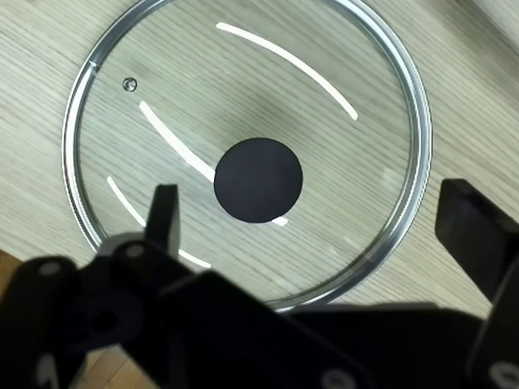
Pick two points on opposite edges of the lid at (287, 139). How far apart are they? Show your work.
Actual size ≈ 28.6 cm
Edges: (81, 70), (424, 186)
Apparent size = sqrt((424 - 81)^2 + (186 - 70)^2) = 362 px
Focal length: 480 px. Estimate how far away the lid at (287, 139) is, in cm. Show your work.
Distance = focal length * actual size / apparent size = 480 * 28.6 / 362 = 37.9 cm
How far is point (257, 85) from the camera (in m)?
0.369
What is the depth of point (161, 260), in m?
0.112
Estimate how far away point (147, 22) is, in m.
0.350
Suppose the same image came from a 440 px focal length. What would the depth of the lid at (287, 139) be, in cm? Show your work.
Distance = focal length * actual size / apparent size = 440 * 28.6 / 362 = 34.8 cm
